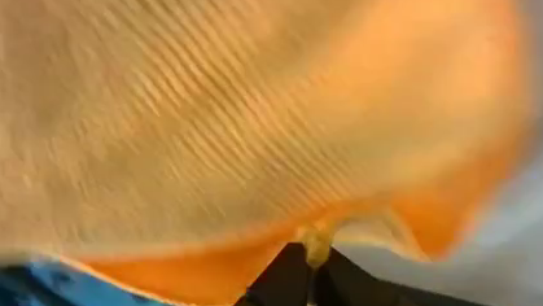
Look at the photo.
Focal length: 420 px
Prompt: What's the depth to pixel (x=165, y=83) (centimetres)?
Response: approximately 10.7 cm

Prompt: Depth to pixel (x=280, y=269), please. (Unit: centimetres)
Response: approximately 8.7 cm

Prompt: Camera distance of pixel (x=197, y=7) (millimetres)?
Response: approximately 95 mm

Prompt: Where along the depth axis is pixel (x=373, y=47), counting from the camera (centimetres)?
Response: approximately 10.3 cm

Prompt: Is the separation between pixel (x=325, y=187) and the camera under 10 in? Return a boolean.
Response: true

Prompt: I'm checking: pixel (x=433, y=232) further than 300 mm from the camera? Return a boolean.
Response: false

